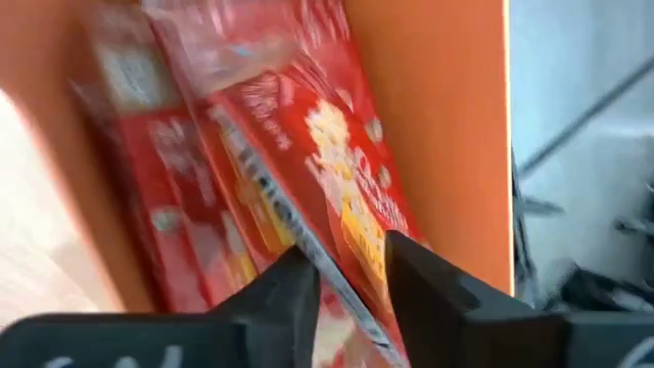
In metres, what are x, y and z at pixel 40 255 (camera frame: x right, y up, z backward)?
(-0.150, -0.036, -0.172)

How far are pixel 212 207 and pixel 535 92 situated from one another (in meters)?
2.157

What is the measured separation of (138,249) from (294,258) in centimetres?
11.4

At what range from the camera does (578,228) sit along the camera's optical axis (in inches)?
96.17

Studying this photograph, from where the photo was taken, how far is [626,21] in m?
2.210

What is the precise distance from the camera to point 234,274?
0.524 feet

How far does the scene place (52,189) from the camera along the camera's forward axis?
0.555ft

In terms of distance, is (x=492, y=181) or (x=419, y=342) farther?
(x=492, y=181)

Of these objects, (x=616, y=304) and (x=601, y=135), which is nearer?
(x=616, y=304)

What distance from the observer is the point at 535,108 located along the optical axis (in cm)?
187.0

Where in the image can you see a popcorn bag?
(307, 164)

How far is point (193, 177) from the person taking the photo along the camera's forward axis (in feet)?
0.483

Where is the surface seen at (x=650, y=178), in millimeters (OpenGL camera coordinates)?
(2899, 75, -2924)

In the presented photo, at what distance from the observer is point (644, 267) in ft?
10.115

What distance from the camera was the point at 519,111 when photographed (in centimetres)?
179.3

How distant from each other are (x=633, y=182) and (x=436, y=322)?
376.9cm

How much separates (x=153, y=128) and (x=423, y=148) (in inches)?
5.47

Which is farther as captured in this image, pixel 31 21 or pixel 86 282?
pixel 86 282
